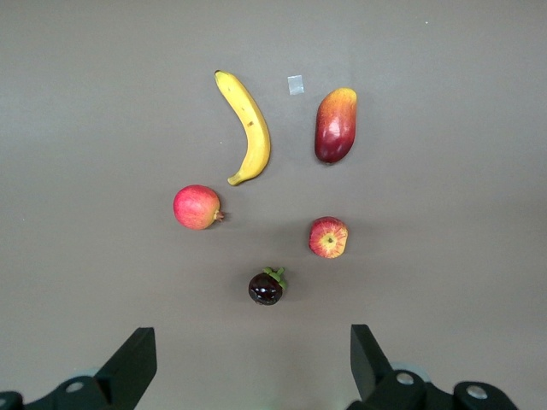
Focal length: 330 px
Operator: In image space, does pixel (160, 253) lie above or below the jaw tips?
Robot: above
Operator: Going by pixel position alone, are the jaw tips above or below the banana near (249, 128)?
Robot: below
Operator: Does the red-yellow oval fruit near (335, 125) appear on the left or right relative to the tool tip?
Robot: right
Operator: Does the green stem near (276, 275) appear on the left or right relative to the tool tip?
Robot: right
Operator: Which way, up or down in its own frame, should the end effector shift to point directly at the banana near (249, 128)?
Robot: up
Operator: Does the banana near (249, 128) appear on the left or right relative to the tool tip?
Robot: left
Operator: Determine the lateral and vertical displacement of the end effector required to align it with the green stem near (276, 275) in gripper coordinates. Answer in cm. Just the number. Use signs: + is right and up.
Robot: [1.0, -9.5]
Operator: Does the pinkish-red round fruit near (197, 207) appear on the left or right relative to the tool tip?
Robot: left
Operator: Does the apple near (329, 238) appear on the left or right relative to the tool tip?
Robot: right
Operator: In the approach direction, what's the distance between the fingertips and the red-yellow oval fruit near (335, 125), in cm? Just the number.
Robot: 36.0
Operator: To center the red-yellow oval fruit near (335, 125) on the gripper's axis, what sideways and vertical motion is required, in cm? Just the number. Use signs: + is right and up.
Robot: [10.1, 15.9]
